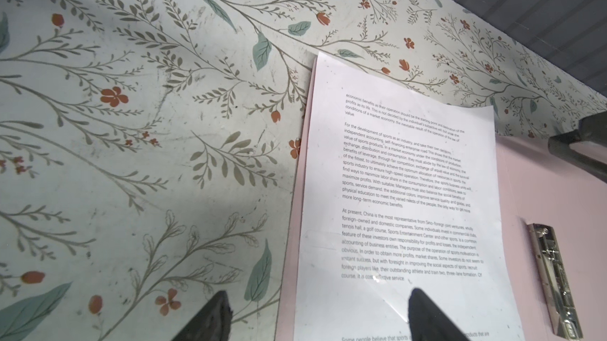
[request] Tell me the distance from the viewpoint to the dark metal clip.
[reply] Roughly 9.1 inches.
[request] How wide is the dark metal clip, for grasping purposes?
[reply] Maybe 1.0 inches.
